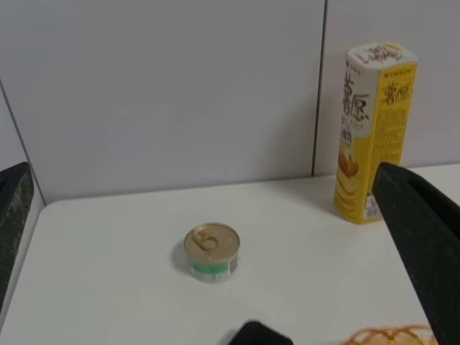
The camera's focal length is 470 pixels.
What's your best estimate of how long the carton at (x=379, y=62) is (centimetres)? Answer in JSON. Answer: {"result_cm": 21.7}
